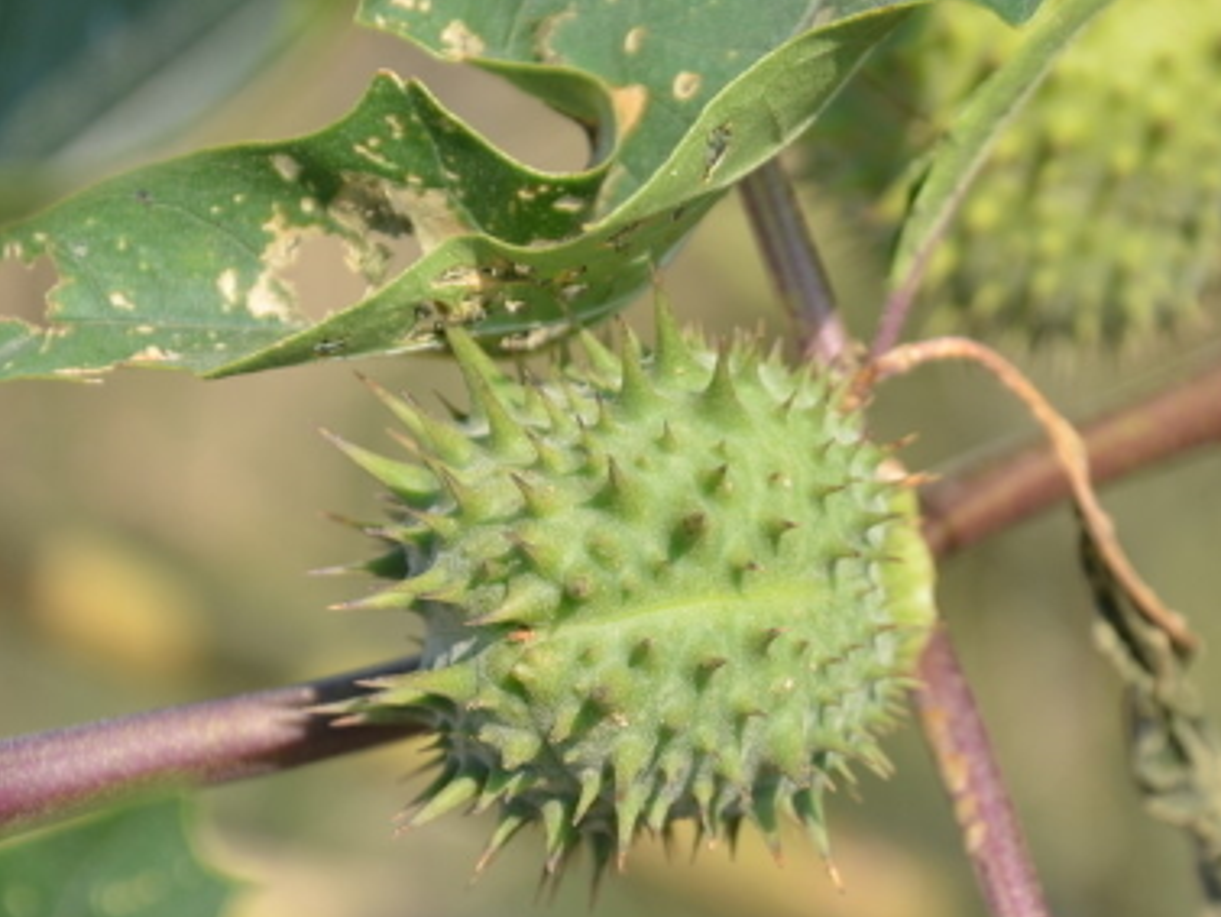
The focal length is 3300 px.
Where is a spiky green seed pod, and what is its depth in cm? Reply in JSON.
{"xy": [646, 597], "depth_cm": 24.1}
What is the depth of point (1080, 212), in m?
0.293
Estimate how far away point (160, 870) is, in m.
0.306
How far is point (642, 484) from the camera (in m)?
0.239
